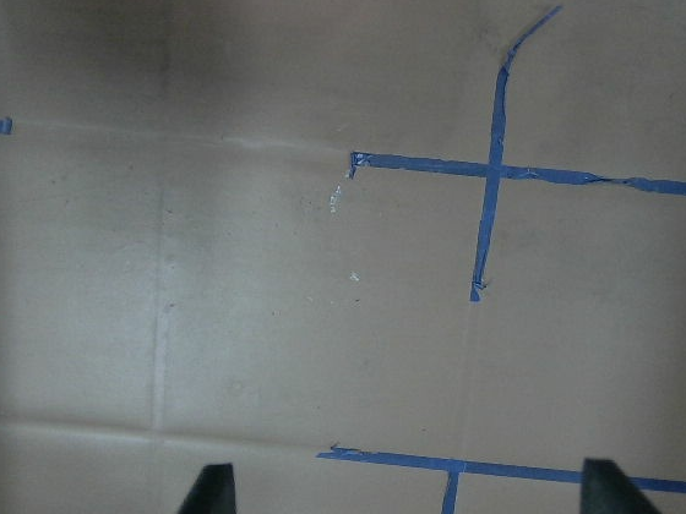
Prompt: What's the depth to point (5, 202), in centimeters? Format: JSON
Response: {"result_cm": 46.0}

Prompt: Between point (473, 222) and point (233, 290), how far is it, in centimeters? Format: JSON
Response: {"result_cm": 19.8}

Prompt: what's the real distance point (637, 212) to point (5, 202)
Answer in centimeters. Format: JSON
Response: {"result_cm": 49.6}

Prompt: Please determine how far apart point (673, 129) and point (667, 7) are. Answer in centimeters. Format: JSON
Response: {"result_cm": 8.8}

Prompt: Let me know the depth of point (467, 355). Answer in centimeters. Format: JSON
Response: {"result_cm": 45.2}

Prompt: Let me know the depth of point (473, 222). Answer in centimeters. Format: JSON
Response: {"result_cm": 43.8}

